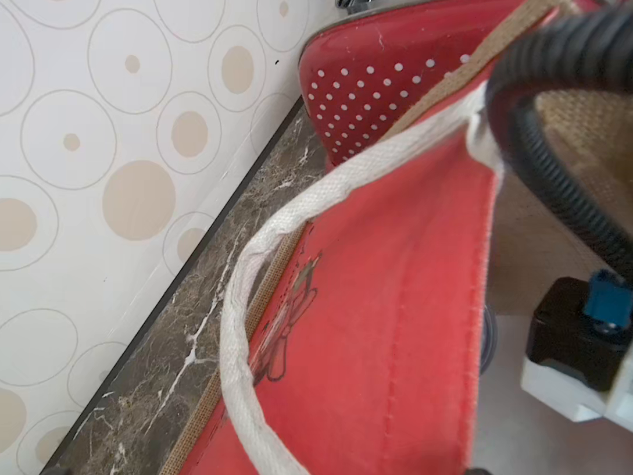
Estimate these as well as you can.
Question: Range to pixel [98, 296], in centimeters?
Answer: I'd estimate 50.0 centimeters.

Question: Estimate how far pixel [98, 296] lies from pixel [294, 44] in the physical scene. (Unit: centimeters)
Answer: About 46.1 centimeters, straight-line.

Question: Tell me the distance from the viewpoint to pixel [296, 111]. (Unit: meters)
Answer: It's 0.645 meters away.

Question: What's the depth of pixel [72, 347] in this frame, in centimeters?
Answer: About 49.0 centimeters from the camera.

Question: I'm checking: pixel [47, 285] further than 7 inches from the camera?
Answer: Yes

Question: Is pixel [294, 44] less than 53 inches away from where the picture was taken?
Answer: Yes

